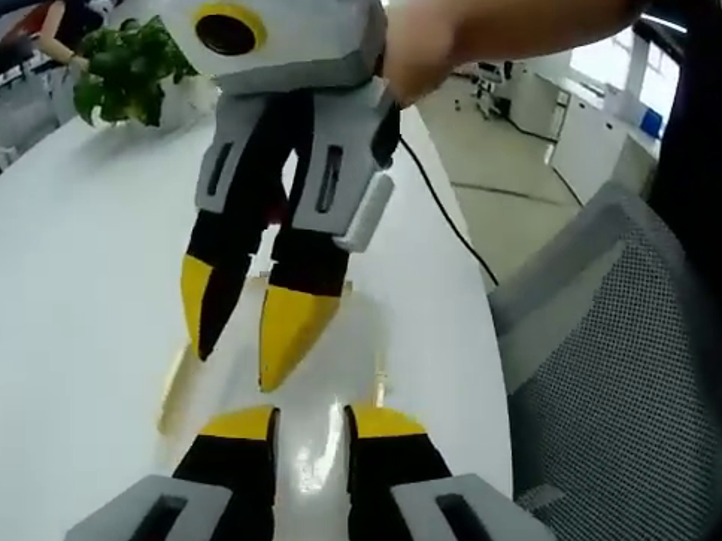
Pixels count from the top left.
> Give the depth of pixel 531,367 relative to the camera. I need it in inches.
10.2 inches
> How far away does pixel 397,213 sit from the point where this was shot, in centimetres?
38.4 centimetres
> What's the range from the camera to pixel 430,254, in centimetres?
34.0 centimetres
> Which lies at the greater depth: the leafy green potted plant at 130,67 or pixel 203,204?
the leafy green potted plant at 130,67
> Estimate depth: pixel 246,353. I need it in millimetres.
239 millimetres
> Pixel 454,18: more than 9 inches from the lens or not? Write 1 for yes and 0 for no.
0
